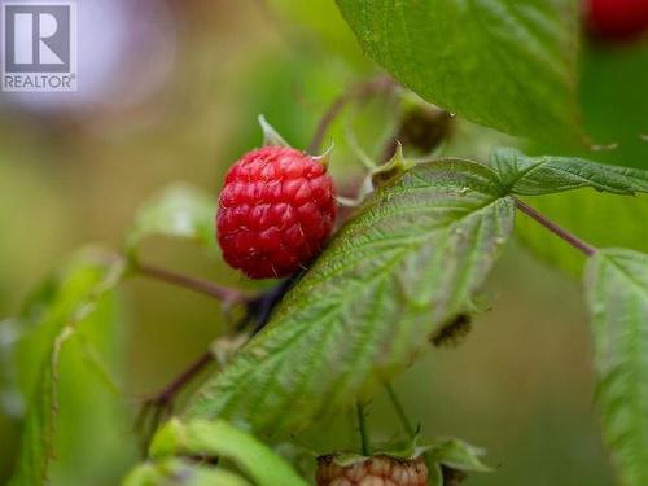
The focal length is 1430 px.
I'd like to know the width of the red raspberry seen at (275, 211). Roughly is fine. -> roughly 17 mm
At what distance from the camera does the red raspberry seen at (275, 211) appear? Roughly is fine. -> roughly 213 mm
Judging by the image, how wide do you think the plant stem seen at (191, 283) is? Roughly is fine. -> roughly 2 mm
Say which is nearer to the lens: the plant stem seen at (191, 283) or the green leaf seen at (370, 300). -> the green leaf
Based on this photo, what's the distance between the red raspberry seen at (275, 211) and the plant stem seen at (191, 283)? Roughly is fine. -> roughly 57 mm
